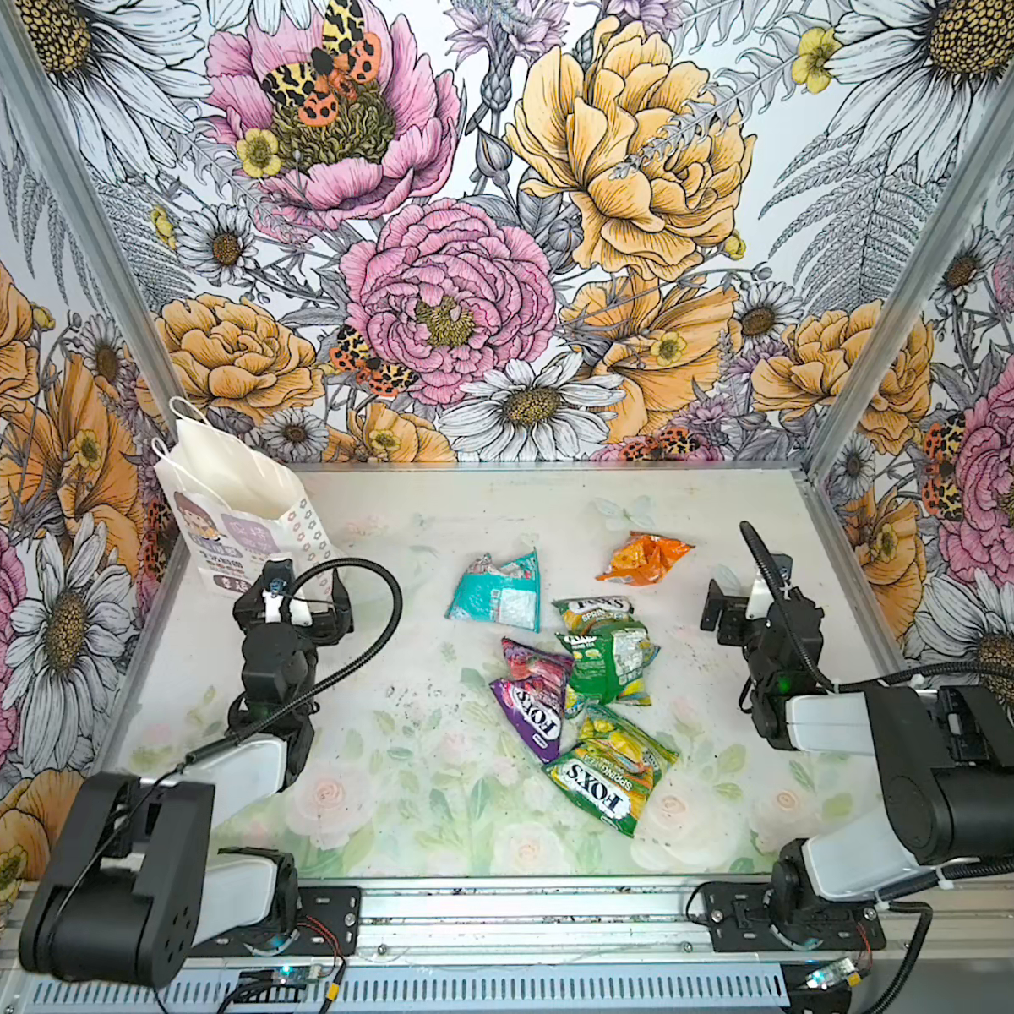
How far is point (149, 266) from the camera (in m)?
0.965
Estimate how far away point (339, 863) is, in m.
0.800
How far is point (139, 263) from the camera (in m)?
0.959
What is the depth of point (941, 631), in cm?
94.8
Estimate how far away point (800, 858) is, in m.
0.668
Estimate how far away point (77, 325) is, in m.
0.894
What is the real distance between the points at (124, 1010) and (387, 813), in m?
0.341
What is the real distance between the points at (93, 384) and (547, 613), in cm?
75.9
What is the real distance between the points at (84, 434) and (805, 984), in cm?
114.9
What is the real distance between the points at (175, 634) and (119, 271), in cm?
55.4
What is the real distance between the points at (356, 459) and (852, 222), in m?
0.913
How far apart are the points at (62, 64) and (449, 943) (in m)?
1.141
